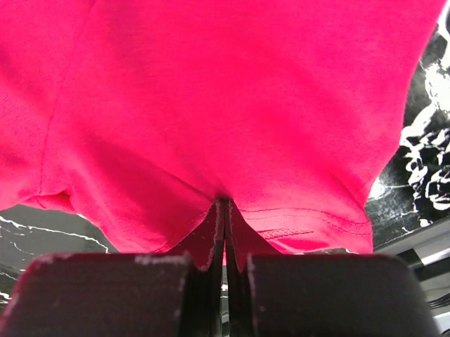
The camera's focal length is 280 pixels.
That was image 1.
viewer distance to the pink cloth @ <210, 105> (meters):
0.112
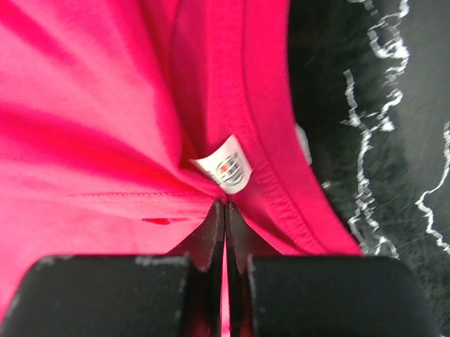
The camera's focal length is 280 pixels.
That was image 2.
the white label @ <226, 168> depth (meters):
0.134
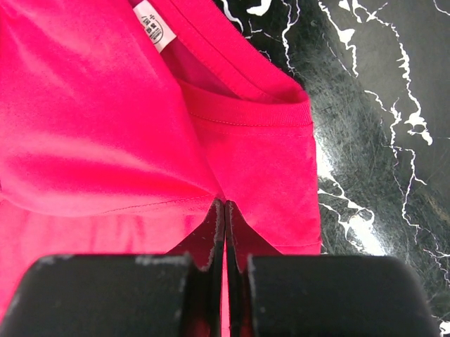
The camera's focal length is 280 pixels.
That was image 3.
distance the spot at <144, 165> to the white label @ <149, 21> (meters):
0.083
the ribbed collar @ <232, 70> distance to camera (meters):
0.166
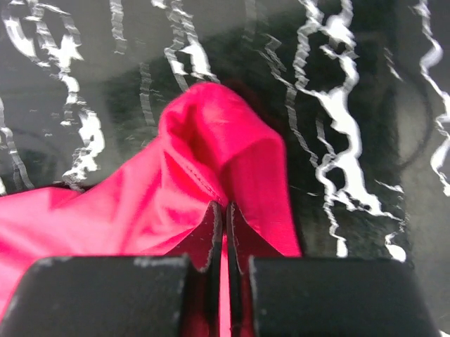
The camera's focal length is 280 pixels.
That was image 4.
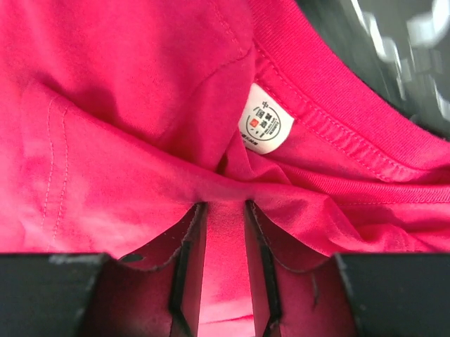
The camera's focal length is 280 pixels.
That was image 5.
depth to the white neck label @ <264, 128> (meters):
0.122
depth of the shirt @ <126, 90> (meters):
0.115
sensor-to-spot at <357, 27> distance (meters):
0.102
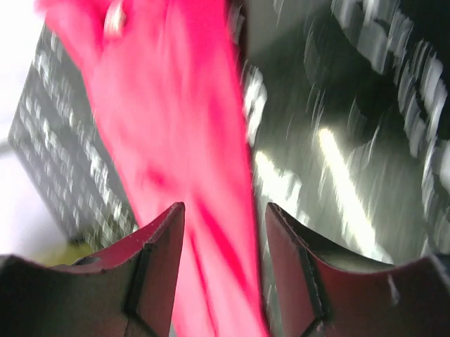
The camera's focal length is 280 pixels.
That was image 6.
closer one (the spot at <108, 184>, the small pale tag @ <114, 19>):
small pale tag @ <114, 19>
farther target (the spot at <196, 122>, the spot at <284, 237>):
spot at <196, 122>
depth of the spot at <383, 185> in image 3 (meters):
0.198
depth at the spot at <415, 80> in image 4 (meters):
0.108
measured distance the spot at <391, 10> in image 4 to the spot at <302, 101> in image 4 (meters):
0.046
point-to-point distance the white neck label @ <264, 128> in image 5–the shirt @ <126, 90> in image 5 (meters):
0.061
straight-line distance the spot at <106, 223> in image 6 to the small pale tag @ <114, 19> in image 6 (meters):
0.398
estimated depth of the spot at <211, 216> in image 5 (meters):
0.141
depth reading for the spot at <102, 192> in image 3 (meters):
0.174
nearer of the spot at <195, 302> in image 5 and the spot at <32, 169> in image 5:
spot at <195, 302> in image 5
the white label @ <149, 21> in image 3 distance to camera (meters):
0.156
